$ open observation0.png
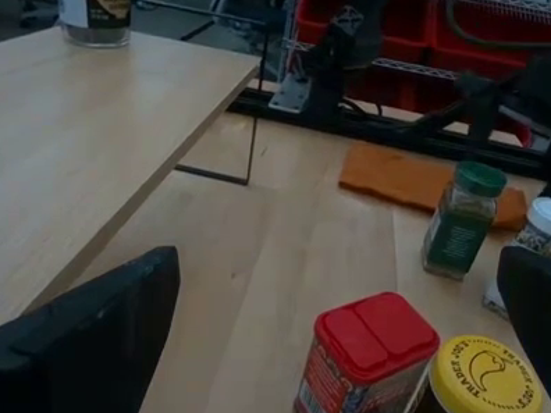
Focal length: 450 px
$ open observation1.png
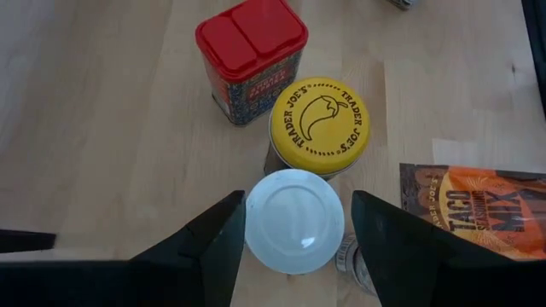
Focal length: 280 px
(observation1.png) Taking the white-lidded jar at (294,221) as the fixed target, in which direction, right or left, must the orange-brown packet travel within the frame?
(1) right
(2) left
(2)
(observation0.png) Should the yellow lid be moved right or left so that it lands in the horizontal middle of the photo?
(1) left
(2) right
(1)
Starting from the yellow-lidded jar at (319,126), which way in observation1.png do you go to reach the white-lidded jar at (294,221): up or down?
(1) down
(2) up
(1)
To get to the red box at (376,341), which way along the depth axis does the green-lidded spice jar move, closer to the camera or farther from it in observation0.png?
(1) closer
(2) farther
(1)
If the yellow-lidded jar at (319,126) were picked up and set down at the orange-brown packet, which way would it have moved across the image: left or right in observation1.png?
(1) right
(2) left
(1)
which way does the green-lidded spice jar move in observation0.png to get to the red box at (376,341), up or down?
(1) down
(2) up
(1)
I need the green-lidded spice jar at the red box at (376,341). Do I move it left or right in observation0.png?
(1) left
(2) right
(1)
